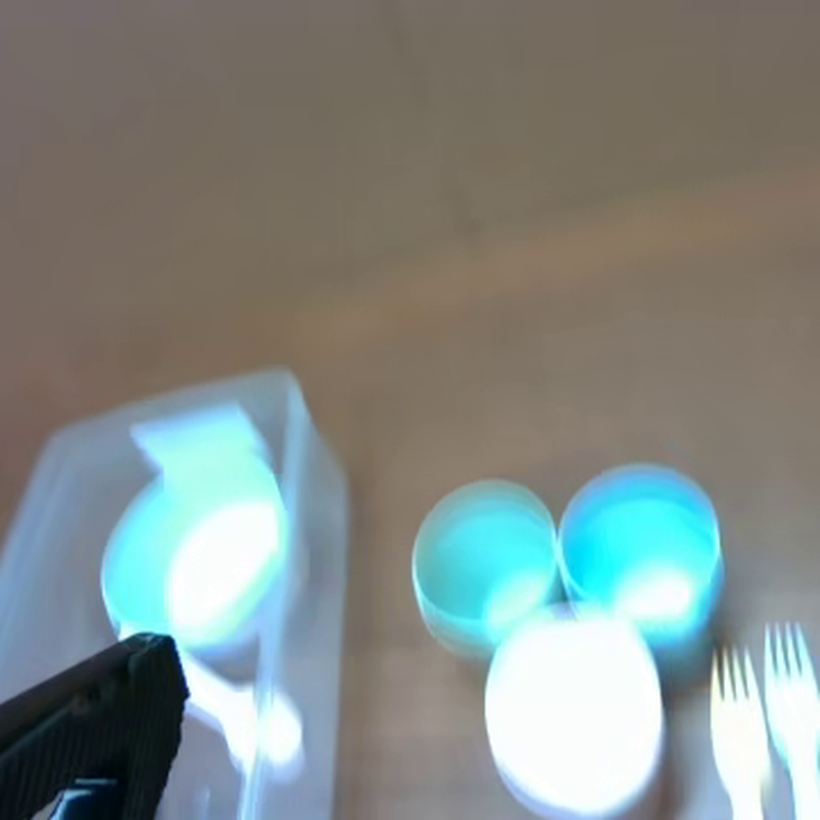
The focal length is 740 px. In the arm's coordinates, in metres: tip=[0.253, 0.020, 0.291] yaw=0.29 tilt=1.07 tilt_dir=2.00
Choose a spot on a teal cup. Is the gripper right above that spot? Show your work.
Teal cup: pixel (486, 566)
Spot straight below the gripper: below the picture
Offset right in the picture ≈ -0.093 m
Offset up in the picture ≈ 0.144 m
Picture right, in the arm's axes = (cos(yaw), sin(yaw)) = (cos(0.29), sin(0.29)) = (0.958, 0.286)
Picture up, in the arm's axes = (-sin(yaw), cos(yaw)) = (-0.286, 0.958)
Move = offset right · picture right + offset up · picture up = -0.093 · (0.958, 0.286) + 0.144 · (-0.286, 0.958) = (-0.130, 0.111) m
Target = tip + move = (0.253, 0.020) + (-0.130, 0.111) = (0.123, 0.131) m
Distance to move = √((-0.130)² + 0.111²) = 0.171 m
Lined up (within 0.02 m)? 0.171 ≥ 0.02, so no
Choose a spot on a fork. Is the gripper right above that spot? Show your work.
Fork: pixel (793, 702)
Spot straight below the gripper: below the picture
Offset right in the picture ≈ 0.060 m
Offset up in the picture ≈ 0.069 m
Picture right, in the arm's axes = (cos(yaw), sin(yaw)) = (cos(0.29), sin(0.29)) = (0.958, 0.286)
Picture up, in the arm's axes = (-sin(yaw), cos(yaw)) = (-0.286, 0.958)
Move = offset right · picture right + offset up · picture up = 0.060 · (0.958, 0.286) + 0.069 · (-0.286, 0.958) = (0.038, 0.083) m
Target = tip + move = (0.253, 0.020) + (0.038, 0.083) = (0.291, 0.103) m
Distance to move = √(0.038² + 0.083²) = 0.091 m
Lined up (within 0.02 m)? 0.091 ≥ 0.02, so no
